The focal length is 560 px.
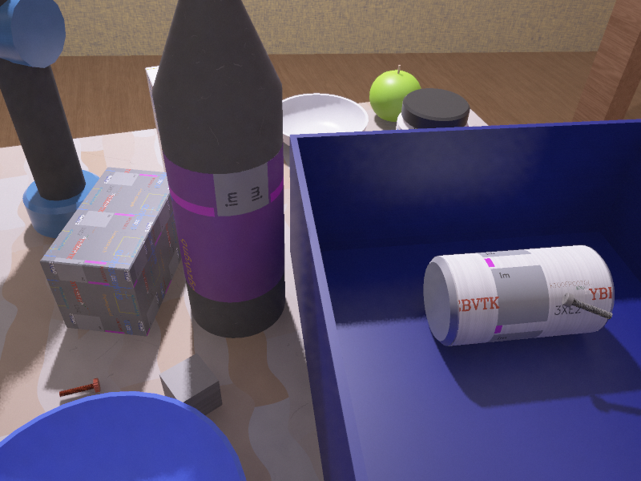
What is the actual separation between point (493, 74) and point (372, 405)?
256.3 centimetres

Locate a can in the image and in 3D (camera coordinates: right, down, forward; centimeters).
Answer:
(515, 294), at (13.4, 3.7, 38.2)

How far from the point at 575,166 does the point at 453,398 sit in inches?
9.02

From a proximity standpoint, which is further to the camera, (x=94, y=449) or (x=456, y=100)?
(x=456, y=100)

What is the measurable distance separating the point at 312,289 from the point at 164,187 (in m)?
0.182

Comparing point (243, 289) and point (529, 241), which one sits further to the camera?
point (529, 241)

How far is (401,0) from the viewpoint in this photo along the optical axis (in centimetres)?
263.6

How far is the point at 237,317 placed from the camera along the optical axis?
40.7cm

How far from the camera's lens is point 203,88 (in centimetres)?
29.6

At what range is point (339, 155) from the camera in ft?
1.417

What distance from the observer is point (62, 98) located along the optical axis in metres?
2.336

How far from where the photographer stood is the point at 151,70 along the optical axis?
0.496m

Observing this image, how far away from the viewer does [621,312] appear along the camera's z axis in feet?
1.482

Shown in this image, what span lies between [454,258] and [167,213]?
8.80 inches

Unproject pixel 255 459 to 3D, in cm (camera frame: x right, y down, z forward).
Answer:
(-4.1, 13.8, 35.1)

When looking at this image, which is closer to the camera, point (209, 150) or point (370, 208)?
point (209, 150)

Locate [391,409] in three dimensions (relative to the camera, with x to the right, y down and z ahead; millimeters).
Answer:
(48, 115, 378)

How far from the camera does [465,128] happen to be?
1.424ft

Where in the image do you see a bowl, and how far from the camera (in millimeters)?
[321,115], 665 millimeters

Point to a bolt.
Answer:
(585,306)

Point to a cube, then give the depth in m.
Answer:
(192, 385), 0.358 m
